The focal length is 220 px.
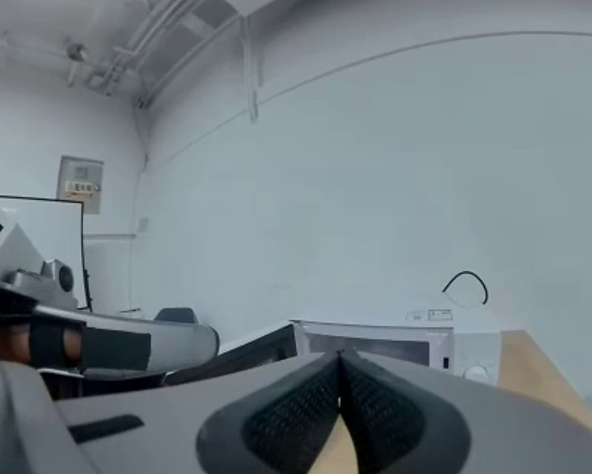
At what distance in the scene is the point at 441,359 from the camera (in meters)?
0.302

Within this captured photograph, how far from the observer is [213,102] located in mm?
1560

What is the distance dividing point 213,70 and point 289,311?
193.2 centimetres

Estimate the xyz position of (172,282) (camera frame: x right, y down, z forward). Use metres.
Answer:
(-1.064, 0.376, 1.850)

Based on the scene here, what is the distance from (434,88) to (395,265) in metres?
0.812

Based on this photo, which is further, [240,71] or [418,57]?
[240,71]

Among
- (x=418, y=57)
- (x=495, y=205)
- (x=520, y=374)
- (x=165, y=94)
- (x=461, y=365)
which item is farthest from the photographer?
(x=165, y=94)

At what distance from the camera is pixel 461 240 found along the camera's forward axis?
710mm

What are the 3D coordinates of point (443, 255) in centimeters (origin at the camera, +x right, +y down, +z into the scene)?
(57.2, 7.5, 75.0)

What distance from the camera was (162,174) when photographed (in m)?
1.968

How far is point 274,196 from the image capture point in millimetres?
1212

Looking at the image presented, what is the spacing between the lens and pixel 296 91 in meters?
1.145

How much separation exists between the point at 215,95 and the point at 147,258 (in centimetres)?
164.9

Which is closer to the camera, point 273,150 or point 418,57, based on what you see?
point 418,57

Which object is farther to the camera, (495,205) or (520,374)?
(495,205)

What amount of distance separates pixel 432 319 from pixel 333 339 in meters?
0.212

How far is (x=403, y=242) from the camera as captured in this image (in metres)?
0.841

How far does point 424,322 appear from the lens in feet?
1.103

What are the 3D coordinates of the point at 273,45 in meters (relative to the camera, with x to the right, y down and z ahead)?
(-0.214, -1.288, 1.268)

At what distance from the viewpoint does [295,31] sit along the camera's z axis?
117.1cm

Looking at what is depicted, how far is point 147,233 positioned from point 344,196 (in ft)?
6.786

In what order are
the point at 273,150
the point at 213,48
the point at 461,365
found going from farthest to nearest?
1. the point at 213,48
2. the point at 273,150
3. the point at 461,365

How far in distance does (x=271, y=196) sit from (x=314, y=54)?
87.1 centimetres
